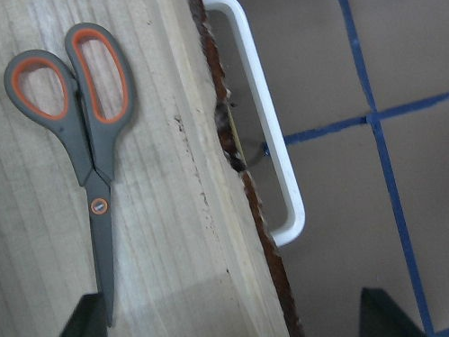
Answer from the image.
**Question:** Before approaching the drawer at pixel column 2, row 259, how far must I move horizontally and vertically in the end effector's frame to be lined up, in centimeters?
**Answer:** Move the gripper 14.0 centimeters to the left and 2.3 centimeters down.

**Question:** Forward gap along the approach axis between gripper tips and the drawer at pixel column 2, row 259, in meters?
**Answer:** Roughly 0.108 meters.

